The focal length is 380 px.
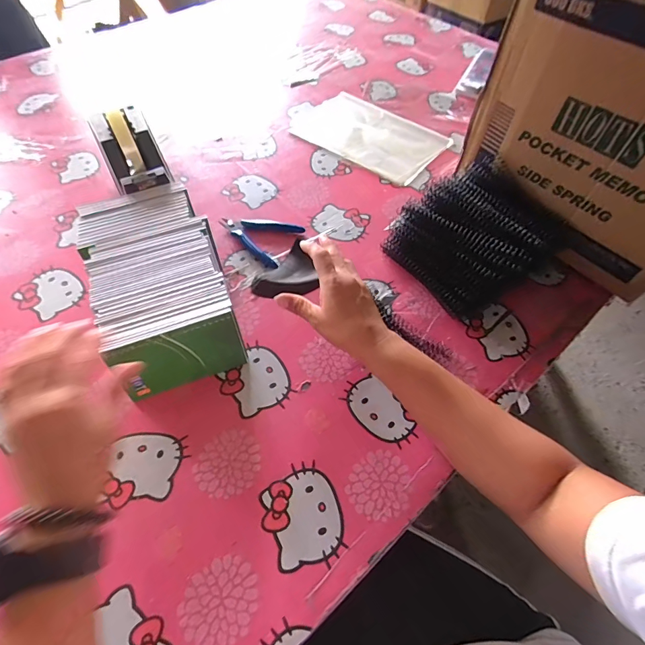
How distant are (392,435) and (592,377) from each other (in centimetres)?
133.4

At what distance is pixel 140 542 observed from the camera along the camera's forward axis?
35.0 centimetres

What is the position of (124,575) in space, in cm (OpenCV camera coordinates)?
(-17.5, 22.4, 33.6)

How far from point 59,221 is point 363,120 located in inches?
21.48

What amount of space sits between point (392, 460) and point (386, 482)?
0.023 m

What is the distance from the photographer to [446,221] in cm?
47.9

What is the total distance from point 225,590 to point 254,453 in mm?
118

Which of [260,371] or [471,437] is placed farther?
[260,371]

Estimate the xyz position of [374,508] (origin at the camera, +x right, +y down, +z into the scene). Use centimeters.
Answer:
(5.1, 18.2, 37.2)

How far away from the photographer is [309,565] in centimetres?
34.5

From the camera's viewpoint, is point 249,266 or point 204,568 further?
point 249,266

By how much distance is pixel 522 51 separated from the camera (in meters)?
0.433

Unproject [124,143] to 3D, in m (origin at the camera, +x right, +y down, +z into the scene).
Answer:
(-0.265, -0.239, 0.508)

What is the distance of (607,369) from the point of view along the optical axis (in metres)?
1.418

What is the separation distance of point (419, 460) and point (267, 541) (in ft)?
0.553

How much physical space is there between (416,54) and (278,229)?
2.133ft

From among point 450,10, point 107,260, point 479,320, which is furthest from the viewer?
point 450,10

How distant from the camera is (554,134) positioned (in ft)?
1.485

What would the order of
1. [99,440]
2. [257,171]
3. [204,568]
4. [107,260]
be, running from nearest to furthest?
[99,440] → [204,568] → [107,260] → [257,171]

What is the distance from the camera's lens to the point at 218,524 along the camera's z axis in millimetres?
360

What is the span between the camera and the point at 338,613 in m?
0.516

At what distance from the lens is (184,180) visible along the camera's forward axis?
0.627 meters

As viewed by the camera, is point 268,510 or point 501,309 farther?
point 501,309
